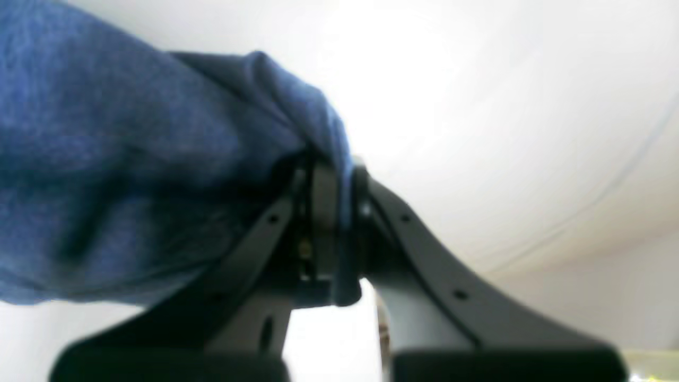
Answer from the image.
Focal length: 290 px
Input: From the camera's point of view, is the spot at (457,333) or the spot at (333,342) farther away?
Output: The spot at (333,342).
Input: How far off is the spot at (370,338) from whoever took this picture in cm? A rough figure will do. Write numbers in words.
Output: Fifty-five centimetres.
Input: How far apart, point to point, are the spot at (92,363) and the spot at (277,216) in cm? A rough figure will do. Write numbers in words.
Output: Five centimetres.
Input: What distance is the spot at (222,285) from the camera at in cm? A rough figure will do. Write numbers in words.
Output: Six centimetres.
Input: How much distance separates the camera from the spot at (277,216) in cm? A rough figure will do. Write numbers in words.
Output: Nine centimetres.
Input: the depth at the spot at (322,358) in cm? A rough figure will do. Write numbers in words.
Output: Forty-seven centimetres.
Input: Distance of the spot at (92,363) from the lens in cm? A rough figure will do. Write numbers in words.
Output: Four centimetres.
